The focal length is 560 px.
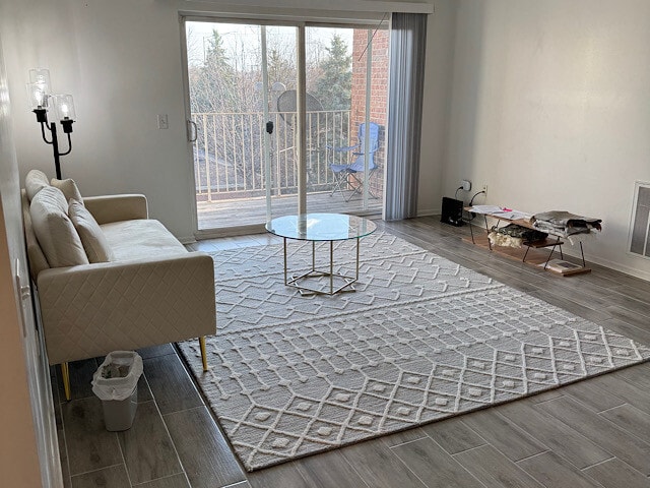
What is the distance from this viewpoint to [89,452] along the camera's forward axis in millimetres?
2270

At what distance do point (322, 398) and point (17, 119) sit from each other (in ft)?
11.2

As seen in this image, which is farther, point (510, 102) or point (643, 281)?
point (510, 102)

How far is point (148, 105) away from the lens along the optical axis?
4906 mm

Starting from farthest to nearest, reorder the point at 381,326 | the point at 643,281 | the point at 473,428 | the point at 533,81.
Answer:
the point at 533,81
the point at 643,281
the point at 381,326
the point at 473,428

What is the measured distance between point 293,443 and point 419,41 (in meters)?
4.66

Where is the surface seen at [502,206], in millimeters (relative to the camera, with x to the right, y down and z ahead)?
(1762, -369, 5613)

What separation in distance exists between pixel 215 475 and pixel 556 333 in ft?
7.22

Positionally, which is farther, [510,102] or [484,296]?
[510,102]

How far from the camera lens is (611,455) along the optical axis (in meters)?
2.28

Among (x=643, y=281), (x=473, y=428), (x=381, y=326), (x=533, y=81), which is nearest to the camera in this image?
(x=473, y=428)

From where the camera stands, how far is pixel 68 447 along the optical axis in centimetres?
229

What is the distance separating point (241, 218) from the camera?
227 inches

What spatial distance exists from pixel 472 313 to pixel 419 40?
10.9ft

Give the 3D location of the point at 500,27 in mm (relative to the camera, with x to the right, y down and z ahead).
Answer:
(1680, -2070, 5414)

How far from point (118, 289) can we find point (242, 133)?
322 centimetres

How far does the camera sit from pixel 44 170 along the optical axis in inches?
181

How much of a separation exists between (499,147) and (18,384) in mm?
5379

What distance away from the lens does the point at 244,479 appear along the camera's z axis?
84.2 inches

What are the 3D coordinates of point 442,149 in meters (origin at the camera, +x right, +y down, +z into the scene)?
(1.31, -1.05, 6.32)

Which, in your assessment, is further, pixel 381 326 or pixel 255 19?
pixel 255 19

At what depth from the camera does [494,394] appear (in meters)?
2.70

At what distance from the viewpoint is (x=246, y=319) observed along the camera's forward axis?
3547mm
